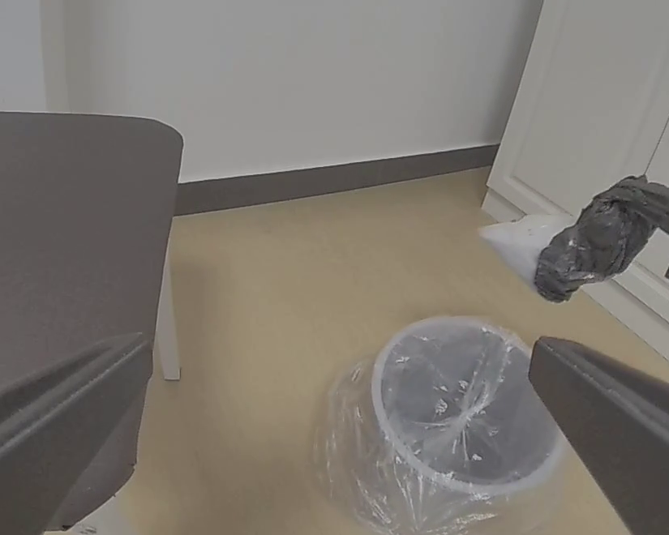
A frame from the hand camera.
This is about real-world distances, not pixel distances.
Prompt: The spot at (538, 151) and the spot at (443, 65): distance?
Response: Straight line: 362 mm.

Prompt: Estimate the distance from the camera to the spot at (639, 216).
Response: Somewhere near 353 mm.

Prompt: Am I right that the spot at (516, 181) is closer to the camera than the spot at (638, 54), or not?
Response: No

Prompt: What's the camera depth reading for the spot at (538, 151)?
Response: That's 994 mm.

